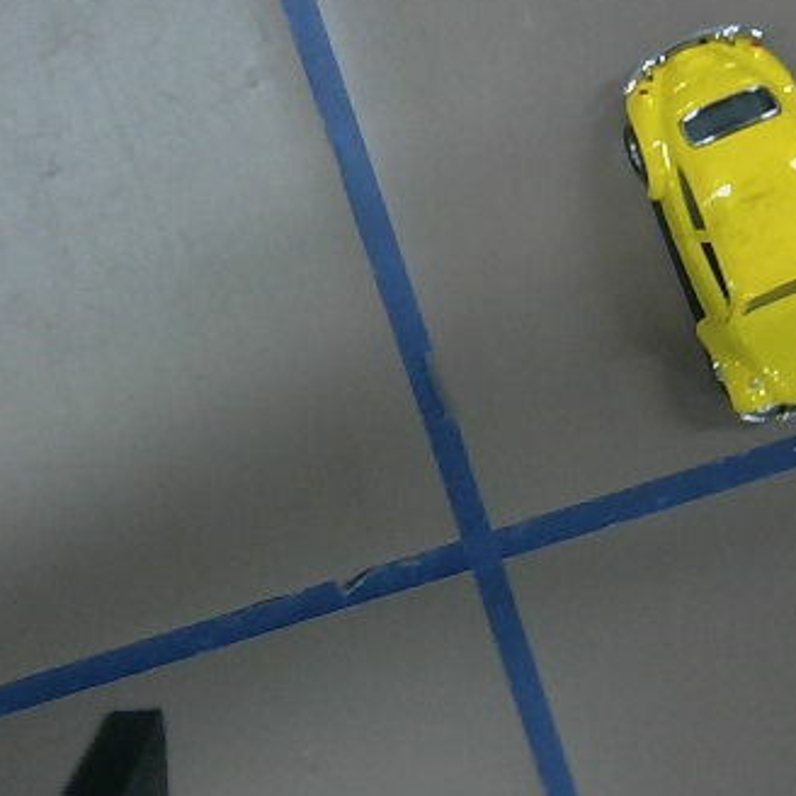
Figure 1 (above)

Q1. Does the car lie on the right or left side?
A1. right

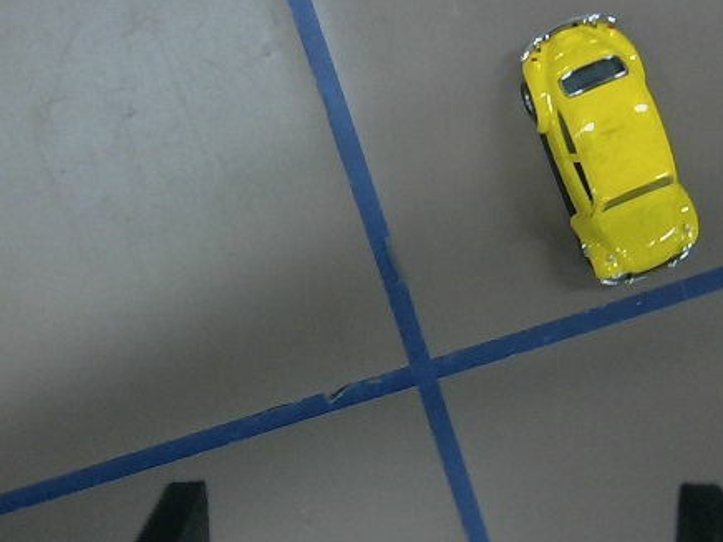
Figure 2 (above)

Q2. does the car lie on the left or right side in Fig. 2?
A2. right

